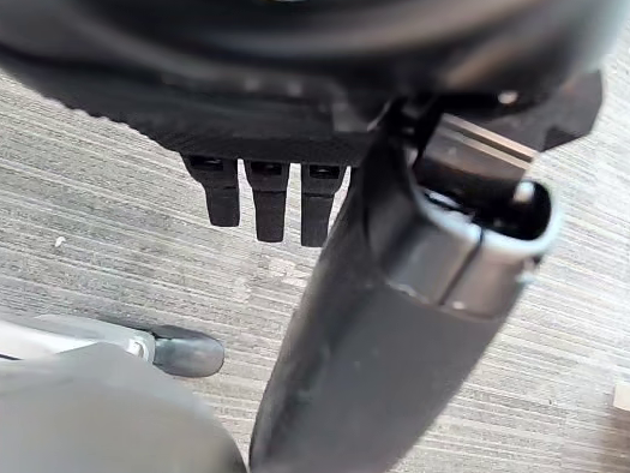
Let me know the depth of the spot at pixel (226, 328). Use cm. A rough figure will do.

It's 62 centimeters away.

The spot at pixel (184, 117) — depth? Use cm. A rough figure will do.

Estimated at 6 centimeters.

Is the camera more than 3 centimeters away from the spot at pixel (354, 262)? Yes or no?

yes

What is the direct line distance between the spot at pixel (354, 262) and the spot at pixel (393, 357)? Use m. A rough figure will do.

Somewhere around 0.02 meters.

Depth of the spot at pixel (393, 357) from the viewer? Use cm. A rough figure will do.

6 centimeters, roughly.

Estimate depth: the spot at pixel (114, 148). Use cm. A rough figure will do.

Its depth is about 61 centimeters.

